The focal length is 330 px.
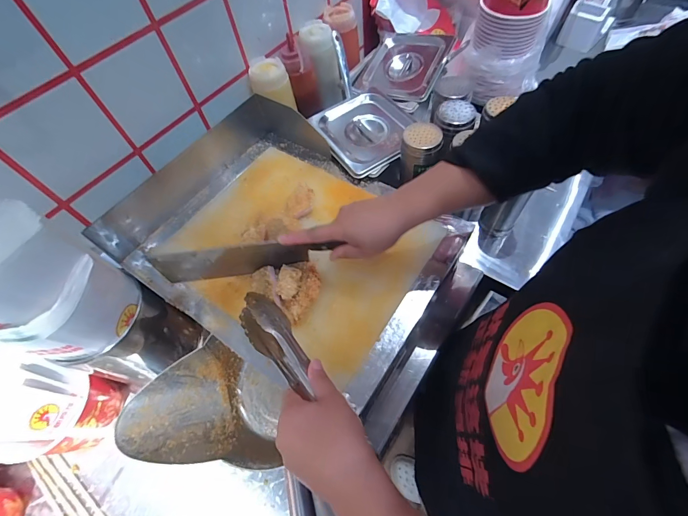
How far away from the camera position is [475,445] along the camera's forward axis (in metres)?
0.303

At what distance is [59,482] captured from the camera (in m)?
0.476

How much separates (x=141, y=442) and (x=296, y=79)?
1.986 ft

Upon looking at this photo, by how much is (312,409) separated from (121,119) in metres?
0.455

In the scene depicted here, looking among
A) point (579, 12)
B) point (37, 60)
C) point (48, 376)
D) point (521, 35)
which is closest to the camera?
point (37, 60)

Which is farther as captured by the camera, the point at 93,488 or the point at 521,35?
the point at 521,35

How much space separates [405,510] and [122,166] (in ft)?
1.774

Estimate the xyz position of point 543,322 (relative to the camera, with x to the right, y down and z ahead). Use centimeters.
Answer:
(14.7, 4.8, 24.0)

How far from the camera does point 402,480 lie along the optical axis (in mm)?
1027

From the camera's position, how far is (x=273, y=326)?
1.243 feet

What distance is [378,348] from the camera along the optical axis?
15.99 inches

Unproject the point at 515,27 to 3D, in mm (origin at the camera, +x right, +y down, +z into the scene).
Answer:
(318, -426, 601)

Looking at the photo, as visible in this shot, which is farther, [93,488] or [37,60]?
[93,488]

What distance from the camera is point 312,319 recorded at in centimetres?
42.7

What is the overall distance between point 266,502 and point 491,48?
89.6 cm

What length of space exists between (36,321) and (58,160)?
217mm

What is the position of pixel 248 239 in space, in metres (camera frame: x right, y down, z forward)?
(-0.134, -0.026, 0.478)

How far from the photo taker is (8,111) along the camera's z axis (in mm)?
370

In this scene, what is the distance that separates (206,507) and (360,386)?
31.0 centimetres

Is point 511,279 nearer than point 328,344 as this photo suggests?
No

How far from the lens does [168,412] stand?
444 millimetres

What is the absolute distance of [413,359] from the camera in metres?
0.512

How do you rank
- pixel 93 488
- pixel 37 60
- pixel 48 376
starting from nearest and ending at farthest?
pixel 37 60, pixel 48 376, pixel 93 488
